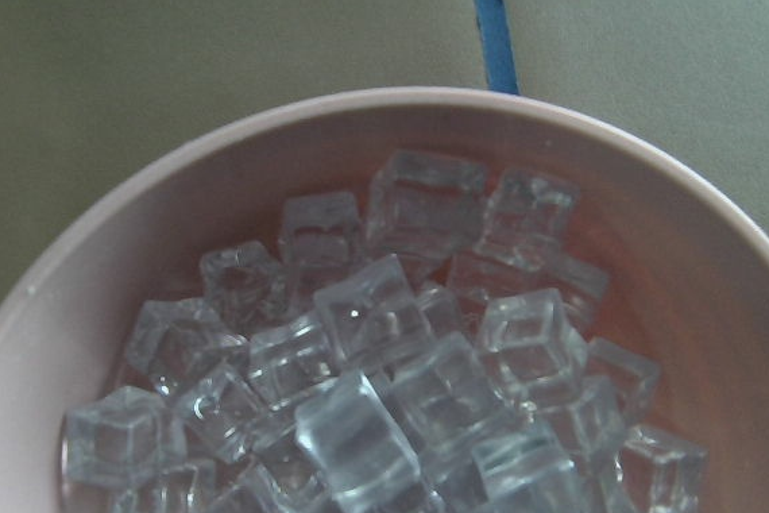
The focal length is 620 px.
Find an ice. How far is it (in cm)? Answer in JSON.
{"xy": [122, 438], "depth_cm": 16.3}
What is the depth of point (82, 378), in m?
0.161
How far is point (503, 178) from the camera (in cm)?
15.1
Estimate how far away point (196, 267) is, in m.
0.172
